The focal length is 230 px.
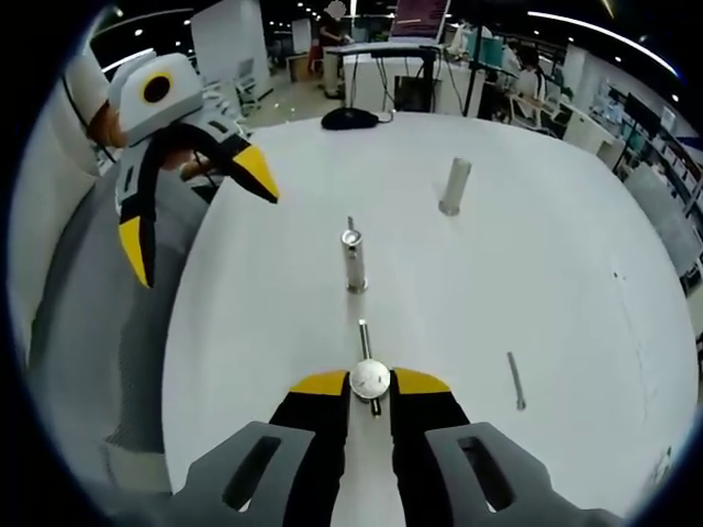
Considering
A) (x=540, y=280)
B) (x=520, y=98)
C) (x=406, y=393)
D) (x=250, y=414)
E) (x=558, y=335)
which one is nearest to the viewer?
(x=406, y=393)

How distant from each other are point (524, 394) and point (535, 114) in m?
2.344

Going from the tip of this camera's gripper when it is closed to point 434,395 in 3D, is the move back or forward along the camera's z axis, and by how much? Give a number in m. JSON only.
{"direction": "back", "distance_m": 0.050}

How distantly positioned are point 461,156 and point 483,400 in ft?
1.143

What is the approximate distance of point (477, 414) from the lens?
5.27 inches

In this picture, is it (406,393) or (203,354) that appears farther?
(203,354)

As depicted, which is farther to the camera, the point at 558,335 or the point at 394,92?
the point at 394,92

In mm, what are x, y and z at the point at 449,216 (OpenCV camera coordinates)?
(98, -58, 246)

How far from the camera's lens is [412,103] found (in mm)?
1879

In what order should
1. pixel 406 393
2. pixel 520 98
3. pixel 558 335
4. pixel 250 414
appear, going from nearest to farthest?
pixel 406 393 < pixel 250 414 < pixel 558 335 < pixel 520 98

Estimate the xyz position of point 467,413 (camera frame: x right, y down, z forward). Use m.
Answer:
(0.077, 0.108, 0.136)

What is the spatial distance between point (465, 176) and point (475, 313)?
0.436 feet

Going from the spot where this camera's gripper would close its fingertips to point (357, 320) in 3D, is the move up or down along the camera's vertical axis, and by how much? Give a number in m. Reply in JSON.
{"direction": "up", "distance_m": 0.020}

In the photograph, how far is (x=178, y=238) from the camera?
228 millimetres

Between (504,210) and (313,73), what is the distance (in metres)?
5.013

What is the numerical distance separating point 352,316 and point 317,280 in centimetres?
4.7

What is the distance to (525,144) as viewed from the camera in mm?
392

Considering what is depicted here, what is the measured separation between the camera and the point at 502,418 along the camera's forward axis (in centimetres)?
12.8

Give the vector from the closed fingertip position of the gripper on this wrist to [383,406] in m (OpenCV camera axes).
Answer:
(0.011, 0.037, 0.018)

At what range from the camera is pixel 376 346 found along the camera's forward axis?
0.558 ft

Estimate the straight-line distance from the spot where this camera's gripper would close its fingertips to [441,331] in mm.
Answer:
77

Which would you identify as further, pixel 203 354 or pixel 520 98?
pixel 520 98

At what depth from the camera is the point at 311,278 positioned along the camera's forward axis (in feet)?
0.675

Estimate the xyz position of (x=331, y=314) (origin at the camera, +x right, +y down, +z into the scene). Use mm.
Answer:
(-26, 38, 186)

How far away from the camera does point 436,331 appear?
0.175 meters

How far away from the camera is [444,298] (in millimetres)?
191

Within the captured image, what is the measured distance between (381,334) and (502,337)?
0.345 feet
